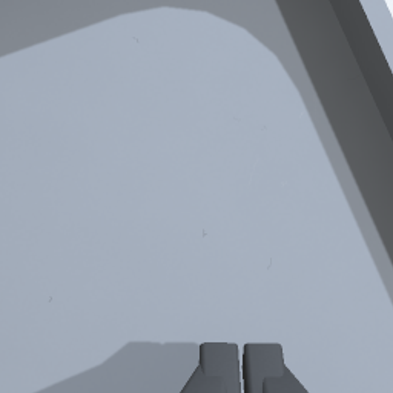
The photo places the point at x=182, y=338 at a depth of 16 cm.
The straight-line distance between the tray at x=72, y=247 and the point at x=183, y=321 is 3 cm.
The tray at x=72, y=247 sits 16 cm from the camera.
